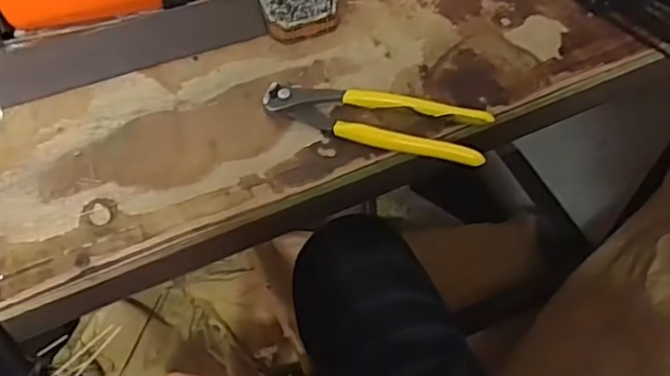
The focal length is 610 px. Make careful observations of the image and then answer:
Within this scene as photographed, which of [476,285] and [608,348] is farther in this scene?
[476,285]

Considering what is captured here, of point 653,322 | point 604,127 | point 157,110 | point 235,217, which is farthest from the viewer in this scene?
point 604,127

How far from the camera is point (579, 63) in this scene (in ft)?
1.547

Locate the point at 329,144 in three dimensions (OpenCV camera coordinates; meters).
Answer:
(-0.004, -0.032, 0.446)

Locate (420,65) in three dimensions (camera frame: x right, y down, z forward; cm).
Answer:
(6.7, -9.6, 48.1)

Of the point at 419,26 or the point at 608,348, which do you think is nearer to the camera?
the point at 419,26

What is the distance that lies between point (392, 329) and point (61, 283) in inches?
8.98

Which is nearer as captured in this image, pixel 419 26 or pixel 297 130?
pixel 297 130

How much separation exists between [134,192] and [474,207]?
2.597 ft

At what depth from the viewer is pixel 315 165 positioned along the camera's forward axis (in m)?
0.439

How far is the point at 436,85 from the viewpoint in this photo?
1.541 ft

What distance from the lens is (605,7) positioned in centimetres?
49.1

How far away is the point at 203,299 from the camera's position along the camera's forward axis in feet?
3.486

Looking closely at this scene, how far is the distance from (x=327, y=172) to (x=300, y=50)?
0.389 ft

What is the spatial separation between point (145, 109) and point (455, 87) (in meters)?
0.240

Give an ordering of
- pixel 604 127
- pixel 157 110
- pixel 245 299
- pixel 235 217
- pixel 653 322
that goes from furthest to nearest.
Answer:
pixel 245 299
pixel 604 127
pixel 653 322
pixel 157 110
pixel 235 217

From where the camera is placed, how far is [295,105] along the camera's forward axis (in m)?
0.463

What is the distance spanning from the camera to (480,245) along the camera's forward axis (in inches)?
44.17

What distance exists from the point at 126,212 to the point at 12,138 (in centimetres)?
11.9

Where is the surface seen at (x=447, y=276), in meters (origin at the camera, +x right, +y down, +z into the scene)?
(0.217, 0.170, 1.182)

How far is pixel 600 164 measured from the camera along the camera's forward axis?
0.862 m

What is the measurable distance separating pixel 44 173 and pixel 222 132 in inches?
5.18

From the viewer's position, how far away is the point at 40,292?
0.399 metres
